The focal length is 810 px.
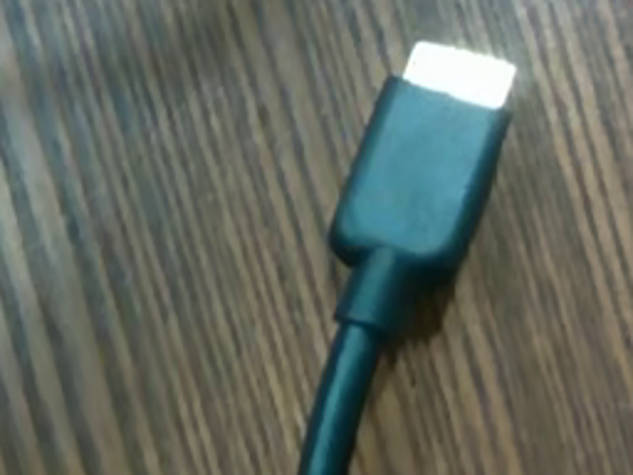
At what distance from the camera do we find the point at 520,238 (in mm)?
100

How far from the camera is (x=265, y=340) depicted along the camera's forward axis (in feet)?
0.328

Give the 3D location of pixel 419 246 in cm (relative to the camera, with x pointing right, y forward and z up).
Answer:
(1.1, 9.0, -0.1)

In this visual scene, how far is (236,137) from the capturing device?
0.332 ft

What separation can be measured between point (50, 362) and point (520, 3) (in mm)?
73

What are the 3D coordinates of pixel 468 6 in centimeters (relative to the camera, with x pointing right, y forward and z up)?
(1.8, 10.2, 2.8)

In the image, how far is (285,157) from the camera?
0.331ft

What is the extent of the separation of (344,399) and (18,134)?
2.10 inches

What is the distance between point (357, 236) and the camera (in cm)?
9.1

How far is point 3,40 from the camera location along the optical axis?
0.334 feet

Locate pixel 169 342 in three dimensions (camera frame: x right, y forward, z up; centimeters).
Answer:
(-1.9, 10.0, -1.3)

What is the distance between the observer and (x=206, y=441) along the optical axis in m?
0.099

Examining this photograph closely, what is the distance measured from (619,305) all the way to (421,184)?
30 millimetres

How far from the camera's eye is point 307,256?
100mm

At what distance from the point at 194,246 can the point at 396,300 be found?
27 millimetres

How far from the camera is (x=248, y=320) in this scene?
0.328ft

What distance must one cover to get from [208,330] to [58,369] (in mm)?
20
